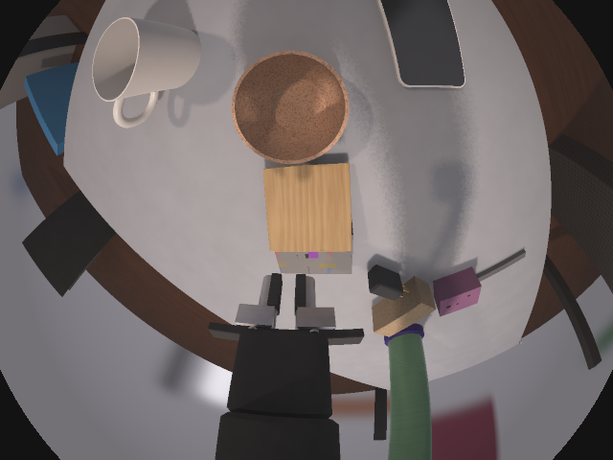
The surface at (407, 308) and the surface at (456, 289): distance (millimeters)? 83mm
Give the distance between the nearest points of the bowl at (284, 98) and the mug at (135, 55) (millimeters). 72mm
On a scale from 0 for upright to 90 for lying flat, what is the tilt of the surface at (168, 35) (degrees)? 1 deg
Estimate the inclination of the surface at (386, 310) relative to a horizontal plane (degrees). 90 deg
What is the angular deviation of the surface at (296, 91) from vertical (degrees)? 90 deg
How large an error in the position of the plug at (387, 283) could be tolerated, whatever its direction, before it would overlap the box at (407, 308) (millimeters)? 7mm
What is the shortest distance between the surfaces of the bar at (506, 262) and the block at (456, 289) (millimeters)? 6mm
